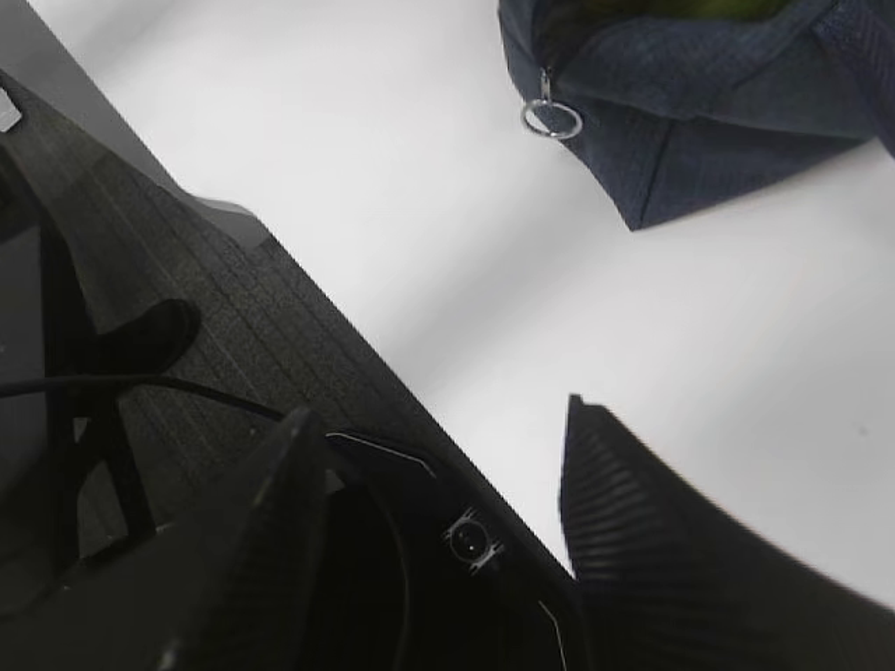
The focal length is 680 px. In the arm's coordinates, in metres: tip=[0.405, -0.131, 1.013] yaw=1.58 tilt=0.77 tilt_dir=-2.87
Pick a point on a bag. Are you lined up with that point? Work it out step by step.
Bag: pixel (699, 113)
Where the gripper would land, going straight down: (551, 504)
Offset right in the image: about 0.074 m
Offset up in the image: about 0.142 m
Image right, in the arm's axes = (cos(yaw), sin(yaw)) = (cos(1.58), sin(1.58)) = (-0.009, 1.000)
Image up, in the arm's axes = (-sin(yaw), cos(yaw)) = (-1.000, -0.009)
Move = offset right * image right + offset up * image up = 0.074 * (-0.009, 1.000) + 0.142 * (-1.000, -0.009) = (-0.143, 0.073) m
Goal = tip + move = (0.405, -0.131) + (-0.143, 0.073) = (0.262, -0.058) m
Distance to move = sqrt((-0.143)^2 + 0.073^2) = 0.161 m
Lined up (within 0.02 m)? 0.161 >= 0.02, so no
